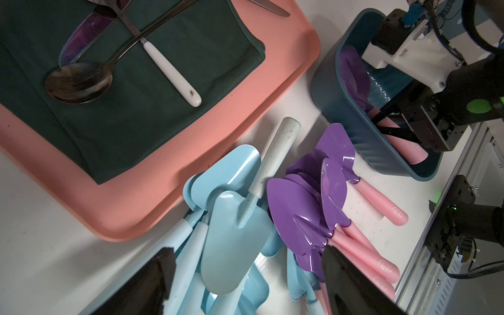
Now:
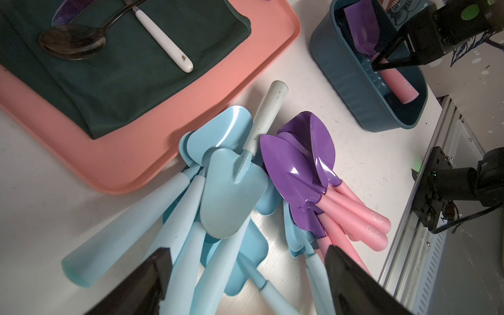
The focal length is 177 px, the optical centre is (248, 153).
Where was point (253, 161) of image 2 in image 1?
[258, 204]
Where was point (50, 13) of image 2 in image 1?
[56, 50]
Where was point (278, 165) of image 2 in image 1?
[283, 209]
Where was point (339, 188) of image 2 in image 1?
[347, 229]
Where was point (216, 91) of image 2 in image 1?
[224, 125]
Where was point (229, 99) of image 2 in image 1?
[239, 134]
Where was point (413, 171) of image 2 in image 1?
[431, 202]
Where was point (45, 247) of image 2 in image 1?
[52, 291]
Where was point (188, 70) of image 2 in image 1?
[196, 104]
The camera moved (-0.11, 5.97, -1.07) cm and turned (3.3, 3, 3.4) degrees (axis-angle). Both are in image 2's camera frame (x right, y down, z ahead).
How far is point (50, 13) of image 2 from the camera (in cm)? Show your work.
Same point in image 1: (56, 50)
Lens distortion: small, but non-square pixels can throw off triangulation
Estimated depth ≈ 17.8 cm
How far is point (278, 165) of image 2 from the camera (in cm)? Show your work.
Same point in image 1: (283, 209)
Lens distortion: small
With the camera's turn undone = (283, 209) rotated by (-3.3, -3, -3.4) degrees = (278, 218)
Disparity in y = 218 − 165 = 53 px
Pixels from centre = 218 − 153 = 65 px
Depth = (focal length × move down − pixels from centre × move ahead) / disparity = (177 × 5.97 − 65 × (-1.07)) / 53 = (1056.69 − (-69.55)) / 53 = 1126.24 / 53 = 21.2 cm
